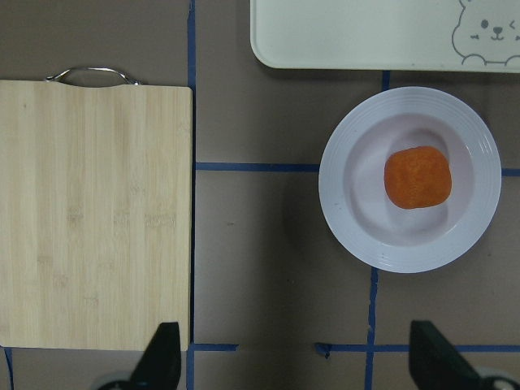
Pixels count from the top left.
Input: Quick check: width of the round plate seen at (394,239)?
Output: 22.3 cm
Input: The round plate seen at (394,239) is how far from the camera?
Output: 47.9 cm
